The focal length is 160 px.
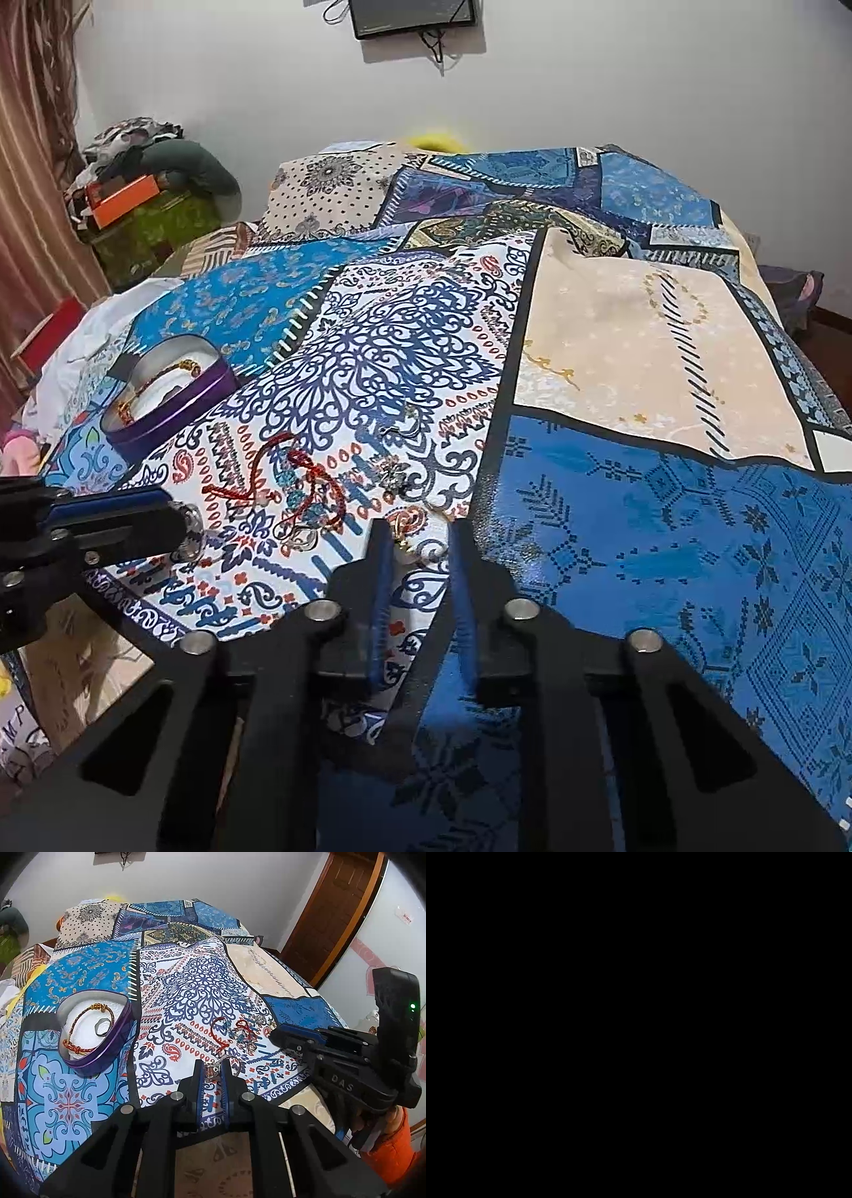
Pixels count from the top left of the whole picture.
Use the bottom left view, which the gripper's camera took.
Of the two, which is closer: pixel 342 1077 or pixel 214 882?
pixel 342 1077

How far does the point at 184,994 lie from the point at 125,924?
0.506 meters

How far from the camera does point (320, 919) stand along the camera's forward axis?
1305 mm

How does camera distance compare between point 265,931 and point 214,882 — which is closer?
point 214,882

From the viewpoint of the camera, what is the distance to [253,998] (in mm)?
208

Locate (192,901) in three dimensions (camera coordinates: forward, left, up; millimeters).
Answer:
(643, 108, 610)

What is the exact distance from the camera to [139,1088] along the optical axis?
0.109 metres

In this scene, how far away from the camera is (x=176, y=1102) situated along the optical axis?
7.3 centimetres

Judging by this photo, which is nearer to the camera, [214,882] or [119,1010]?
[119,1010]

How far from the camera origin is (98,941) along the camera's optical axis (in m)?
0.356

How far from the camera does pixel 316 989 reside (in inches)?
44.17

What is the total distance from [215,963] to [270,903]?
1.848 m

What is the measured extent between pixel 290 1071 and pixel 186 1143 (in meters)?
0.111

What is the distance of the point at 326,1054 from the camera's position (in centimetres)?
11.5

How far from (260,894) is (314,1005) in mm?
1687

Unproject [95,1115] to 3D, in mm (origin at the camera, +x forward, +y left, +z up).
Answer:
(105, 111, -86)

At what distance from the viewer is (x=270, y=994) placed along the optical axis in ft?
0.789
